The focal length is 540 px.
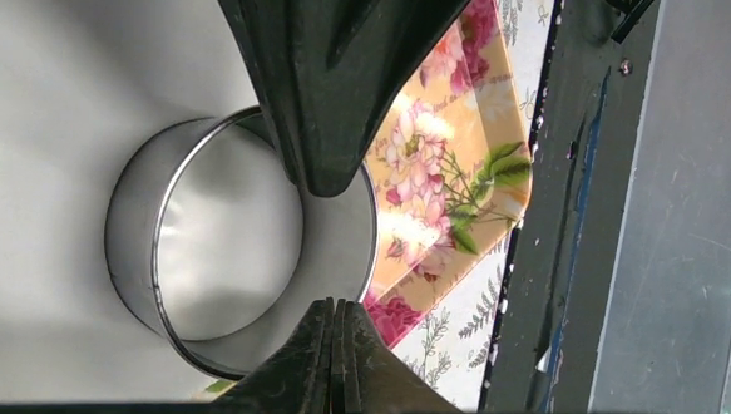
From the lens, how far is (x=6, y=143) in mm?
116

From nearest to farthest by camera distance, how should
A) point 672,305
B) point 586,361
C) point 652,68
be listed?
point 586,361 → point 652,68 → point 672,305

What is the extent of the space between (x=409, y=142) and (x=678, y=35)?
12.30 inches

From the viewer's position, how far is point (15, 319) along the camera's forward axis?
119 millimetres

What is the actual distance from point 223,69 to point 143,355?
83 mm

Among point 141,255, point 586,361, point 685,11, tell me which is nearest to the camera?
point 141,255

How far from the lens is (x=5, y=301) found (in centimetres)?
11.7

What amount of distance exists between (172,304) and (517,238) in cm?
19.4

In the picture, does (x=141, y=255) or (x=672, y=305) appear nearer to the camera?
(x=141, y=255)

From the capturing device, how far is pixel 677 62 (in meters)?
0.422

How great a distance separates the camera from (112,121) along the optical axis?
0.433 feet

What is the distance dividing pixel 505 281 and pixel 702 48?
318mm

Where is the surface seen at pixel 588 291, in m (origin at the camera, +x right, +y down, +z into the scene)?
(0.141, 0.054, 0.344)

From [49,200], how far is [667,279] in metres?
0.457

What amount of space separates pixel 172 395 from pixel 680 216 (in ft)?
1.429

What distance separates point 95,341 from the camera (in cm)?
13.4

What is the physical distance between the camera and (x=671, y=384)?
471mm

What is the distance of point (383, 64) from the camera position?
0.105 metres

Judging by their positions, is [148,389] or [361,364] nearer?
[361,364]

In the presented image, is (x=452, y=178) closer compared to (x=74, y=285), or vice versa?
(x=74, y=285)

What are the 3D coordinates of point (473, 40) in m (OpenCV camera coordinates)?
(0.046, -0.072, 0.241)

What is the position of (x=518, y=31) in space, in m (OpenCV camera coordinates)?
(0.076, -0.087, 0.278)

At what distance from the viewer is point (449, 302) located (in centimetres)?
25.1
